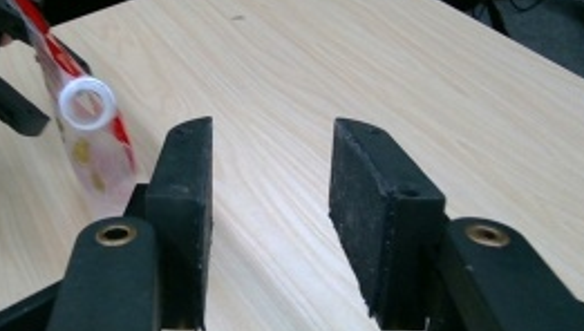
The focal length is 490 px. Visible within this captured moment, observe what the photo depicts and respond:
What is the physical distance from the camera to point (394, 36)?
53.5 cm

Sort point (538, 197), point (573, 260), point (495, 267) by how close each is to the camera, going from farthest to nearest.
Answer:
point (538, 197) > point (573, 260) > point (495, 267)

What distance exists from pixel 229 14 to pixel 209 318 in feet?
1.16

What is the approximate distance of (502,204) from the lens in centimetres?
40.1

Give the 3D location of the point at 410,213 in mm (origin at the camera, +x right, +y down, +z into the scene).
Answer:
(18, 7, 77)

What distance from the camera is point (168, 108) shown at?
44.3 cm

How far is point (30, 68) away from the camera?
467 millimetres

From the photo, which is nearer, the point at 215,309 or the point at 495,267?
the point at 495,267

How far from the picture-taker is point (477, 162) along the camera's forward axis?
16.83 inches

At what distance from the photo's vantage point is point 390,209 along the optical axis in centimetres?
7.8

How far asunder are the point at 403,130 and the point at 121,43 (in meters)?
0.30

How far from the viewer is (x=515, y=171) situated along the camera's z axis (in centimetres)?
42.3

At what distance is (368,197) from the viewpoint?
85 mm

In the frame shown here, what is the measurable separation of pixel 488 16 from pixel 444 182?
1.46m

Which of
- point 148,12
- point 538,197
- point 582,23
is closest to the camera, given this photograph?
point 538,197

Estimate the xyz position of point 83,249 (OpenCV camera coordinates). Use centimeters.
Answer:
(-2.9, 1.2, 6.5)

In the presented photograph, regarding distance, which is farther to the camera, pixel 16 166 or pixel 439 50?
pixel 439 50

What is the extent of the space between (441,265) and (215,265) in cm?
28.7

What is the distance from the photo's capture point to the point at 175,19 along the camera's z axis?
535mm

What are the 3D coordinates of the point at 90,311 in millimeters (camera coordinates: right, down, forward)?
(-23, 17, 55)

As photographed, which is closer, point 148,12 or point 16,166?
point 16,166

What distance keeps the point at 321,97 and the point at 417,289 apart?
392 mm

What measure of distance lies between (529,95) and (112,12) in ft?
1.47
